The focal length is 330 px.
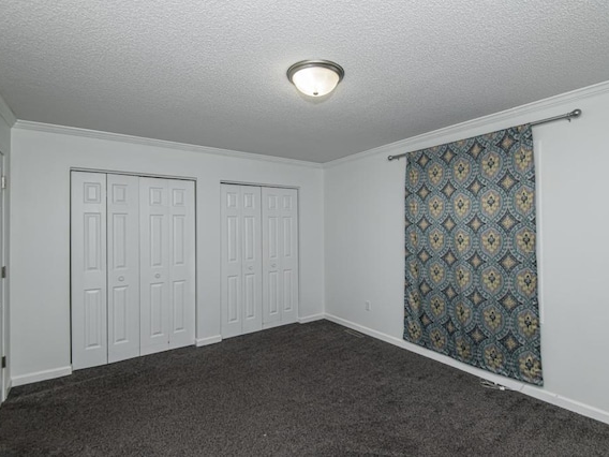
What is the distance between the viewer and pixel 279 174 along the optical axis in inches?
186

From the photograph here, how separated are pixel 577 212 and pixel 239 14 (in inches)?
105

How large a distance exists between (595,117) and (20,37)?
3.63 m

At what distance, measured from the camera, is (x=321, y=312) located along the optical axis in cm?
513

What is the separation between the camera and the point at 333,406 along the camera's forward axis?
2.62 meters

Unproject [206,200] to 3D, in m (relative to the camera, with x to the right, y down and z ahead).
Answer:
(-1.20, -0.35, 4.13)

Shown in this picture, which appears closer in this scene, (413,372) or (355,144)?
(413,372)

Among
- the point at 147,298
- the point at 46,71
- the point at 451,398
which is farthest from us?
the point at 147,298

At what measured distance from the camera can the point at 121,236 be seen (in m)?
3.66

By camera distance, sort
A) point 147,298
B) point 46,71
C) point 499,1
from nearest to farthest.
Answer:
point 499,1 → point 46,71 → point 147,298

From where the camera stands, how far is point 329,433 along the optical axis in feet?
7.45

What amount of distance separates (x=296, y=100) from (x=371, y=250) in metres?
2.29

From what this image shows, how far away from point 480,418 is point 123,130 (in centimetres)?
402

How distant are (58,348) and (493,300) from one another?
410 cm

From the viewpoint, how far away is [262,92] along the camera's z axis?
245 centimetres

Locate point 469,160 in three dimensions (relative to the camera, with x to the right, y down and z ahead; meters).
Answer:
(1.56, -0.64, 3.12)

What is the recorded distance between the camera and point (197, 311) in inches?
160

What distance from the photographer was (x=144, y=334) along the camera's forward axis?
378 cm

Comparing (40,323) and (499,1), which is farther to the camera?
(40,323)

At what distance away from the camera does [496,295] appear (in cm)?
291

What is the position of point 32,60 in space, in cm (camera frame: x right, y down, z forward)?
(-159, -98, 200)

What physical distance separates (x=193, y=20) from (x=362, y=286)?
357 centimetres

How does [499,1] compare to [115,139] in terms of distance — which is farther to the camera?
[115,139]
